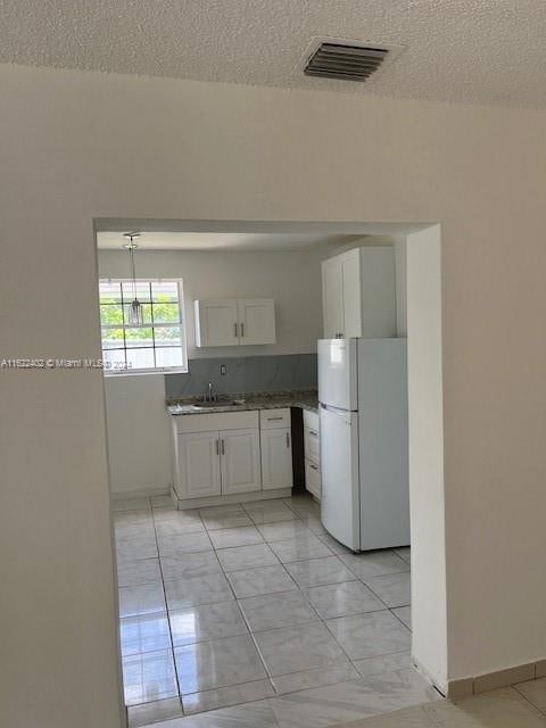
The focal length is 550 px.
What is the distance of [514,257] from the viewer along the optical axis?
229cm

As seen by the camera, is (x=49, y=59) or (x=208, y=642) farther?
(x=208, y=642)

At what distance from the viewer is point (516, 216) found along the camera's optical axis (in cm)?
228

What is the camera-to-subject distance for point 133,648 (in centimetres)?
276

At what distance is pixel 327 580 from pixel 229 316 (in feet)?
8.86

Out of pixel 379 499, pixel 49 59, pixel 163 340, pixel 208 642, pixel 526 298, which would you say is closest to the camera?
pixel 49 59

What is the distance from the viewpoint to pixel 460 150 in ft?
7.23

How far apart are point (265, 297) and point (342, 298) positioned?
4.65 feet

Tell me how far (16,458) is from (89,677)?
80 cm

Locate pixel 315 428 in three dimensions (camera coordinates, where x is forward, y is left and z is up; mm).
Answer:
(4625, -361, -544)

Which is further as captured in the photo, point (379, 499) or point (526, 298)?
point (379, 499)

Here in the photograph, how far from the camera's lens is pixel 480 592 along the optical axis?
2346mm

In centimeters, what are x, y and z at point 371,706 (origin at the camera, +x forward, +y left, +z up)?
(230, -41, -144)

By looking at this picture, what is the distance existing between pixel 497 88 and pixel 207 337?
3.58 m

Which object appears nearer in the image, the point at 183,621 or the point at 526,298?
the point at 526,298

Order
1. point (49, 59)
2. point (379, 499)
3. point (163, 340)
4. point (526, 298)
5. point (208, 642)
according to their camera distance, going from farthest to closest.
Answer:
point (163, 340) > point (379, 499) > point (208, 642) > point (526, 298) > point (49, 59)

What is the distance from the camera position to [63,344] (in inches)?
71.4

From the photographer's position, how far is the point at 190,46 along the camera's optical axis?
166 centimetres

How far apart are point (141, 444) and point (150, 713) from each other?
10.3 feet

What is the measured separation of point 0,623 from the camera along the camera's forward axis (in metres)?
1.81

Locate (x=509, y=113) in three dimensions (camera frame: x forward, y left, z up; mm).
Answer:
(2248, -971, 1031)

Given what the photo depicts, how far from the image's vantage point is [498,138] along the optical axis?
2.24 m

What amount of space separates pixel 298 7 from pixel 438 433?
5.29 feet
